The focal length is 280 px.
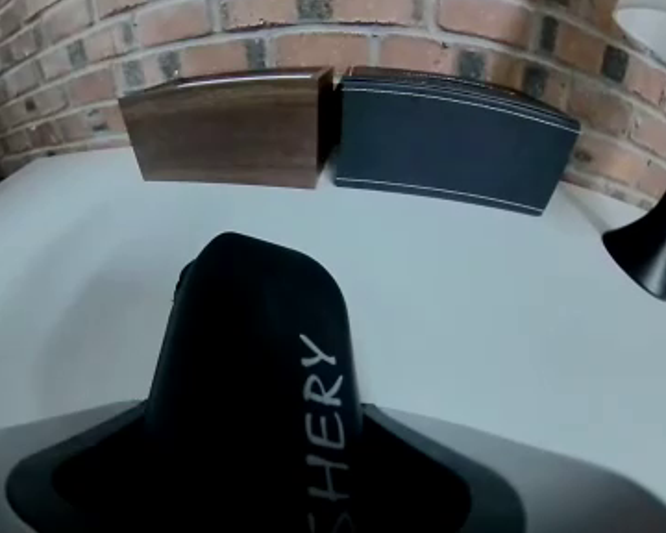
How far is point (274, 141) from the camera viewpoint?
0.230 metres

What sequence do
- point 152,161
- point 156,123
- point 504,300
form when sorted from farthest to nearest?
point 152,161 → point 156,123 → point 504,300

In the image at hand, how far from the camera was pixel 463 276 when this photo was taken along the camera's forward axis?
7.63 inches

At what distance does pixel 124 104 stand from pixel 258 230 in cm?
19.7

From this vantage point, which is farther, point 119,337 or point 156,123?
point 156,123

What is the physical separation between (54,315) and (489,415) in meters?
0.278

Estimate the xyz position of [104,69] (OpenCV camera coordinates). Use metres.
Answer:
(-0.326, -0.311, 0.277)

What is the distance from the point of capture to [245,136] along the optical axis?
0.228 metres

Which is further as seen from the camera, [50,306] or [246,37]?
[246,37]

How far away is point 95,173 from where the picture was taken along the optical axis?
11.69 inches

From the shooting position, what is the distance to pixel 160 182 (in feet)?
0.886

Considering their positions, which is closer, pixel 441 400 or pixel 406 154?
pixel 441 400

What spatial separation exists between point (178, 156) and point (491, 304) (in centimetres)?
30.1

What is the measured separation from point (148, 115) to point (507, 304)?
34.1cm

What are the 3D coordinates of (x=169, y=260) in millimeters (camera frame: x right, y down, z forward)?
(-122, -5, 184)

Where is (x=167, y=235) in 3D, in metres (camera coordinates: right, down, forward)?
(-0.137, -0.027, 0.203)

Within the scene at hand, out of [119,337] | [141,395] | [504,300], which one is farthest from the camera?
[504,300]

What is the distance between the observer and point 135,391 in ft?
0.369

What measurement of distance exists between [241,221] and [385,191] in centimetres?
13.7

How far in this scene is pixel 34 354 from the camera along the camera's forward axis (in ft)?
0.359

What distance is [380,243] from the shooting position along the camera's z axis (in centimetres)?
21.2

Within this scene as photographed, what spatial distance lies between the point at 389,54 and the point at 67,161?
54.7 centimetres

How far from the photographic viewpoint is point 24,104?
0.288 metres
